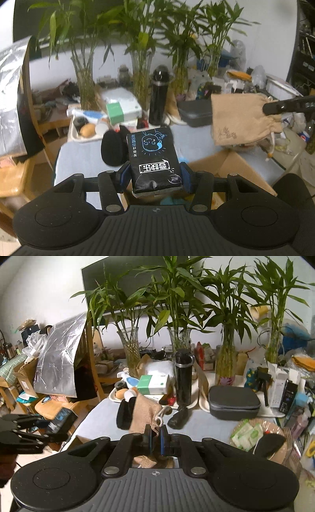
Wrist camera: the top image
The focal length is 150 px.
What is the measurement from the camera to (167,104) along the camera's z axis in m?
0.68

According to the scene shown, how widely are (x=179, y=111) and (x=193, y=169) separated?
0.40 metres

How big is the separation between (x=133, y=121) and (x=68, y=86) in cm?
57.9

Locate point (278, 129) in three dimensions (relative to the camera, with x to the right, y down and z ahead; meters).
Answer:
(0.204, -0.003, 0.180)

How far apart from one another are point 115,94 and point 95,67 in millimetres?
547

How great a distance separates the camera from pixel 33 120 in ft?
1.82

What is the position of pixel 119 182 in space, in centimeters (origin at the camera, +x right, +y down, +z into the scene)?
(-2.7, 3.7, 9.9)

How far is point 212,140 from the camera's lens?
0.59 m

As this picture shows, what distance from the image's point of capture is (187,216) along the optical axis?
2.16 inches

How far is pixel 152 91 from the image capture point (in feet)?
1.83

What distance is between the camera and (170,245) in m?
0.04

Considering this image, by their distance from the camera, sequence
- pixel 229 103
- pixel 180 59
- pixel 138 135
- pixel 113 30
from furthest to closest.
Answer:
1. pixel 180 59
2. pixel 113 30
3. pixel 229 103
4. pixel 138 135

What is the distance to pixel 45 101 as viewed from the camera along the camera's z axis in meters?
0.87

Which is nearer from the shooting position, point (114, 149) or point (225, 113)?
point (225, 113)

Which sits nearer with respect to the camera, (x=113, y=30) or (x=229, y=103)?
(x=229, y=103)

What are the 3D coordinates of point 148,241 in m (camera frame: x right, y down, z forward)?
(-0.003, 0.039, 0.041)

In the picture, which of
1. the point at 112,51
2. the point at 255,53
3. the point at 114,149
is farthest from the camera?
the point at 255,53

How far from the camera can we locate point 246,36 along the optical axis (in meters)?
1.04

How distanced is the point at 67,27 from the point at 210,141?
0.71 metres

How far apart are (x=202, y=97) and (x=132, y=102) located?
43.6cm

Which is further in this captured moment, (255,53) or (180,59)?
(255,53)

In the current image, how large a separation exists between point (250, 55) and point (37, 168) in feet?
7.27

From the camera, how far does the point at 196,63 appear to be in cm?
119.8
